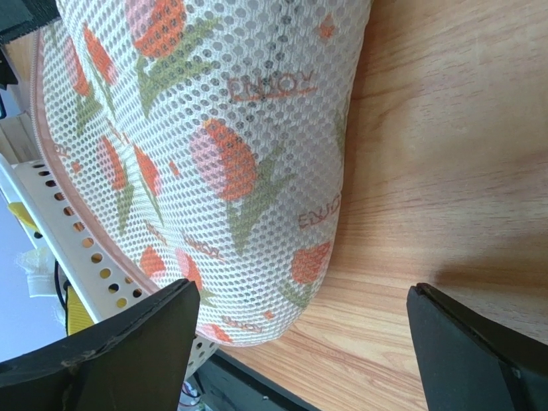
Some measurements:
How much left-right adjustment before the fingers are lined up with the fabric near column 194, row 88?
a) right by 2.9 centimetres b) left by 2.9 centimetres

b)

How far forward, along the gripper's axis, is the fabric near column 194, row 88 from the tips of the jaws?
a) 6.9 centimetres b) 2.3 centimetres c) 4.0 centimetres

b)

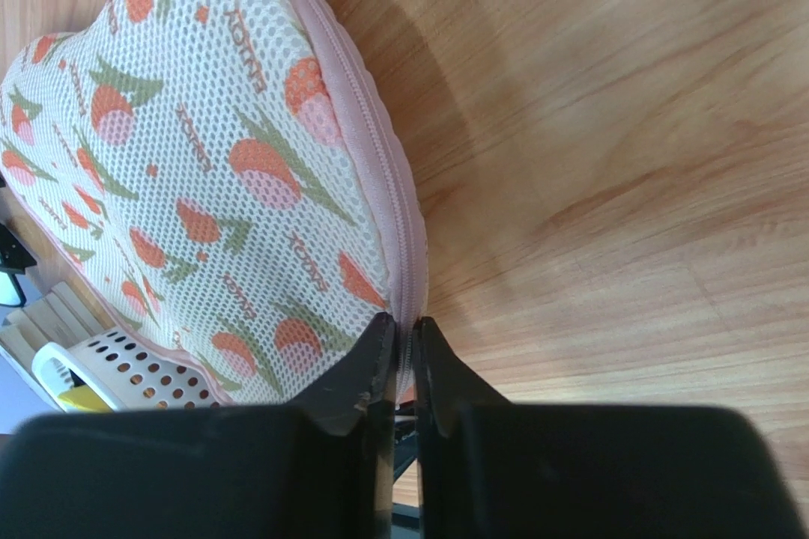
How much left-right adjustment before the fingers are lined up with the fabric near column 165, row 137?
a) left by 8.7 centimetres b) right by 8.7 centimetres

a)

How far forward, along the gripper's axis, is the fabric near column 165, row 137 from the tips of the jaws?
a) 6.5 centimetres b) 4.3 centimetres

a)

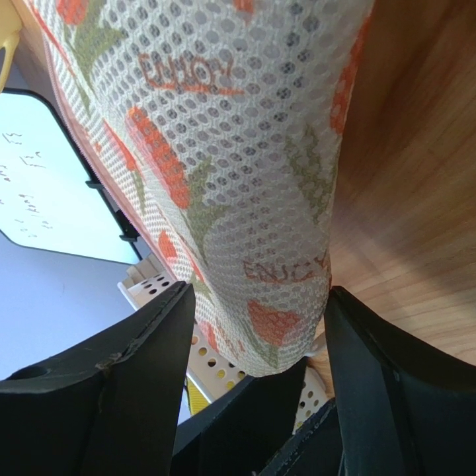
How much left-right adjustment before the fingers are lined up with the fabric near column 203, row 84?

left by 0.9 centimetres

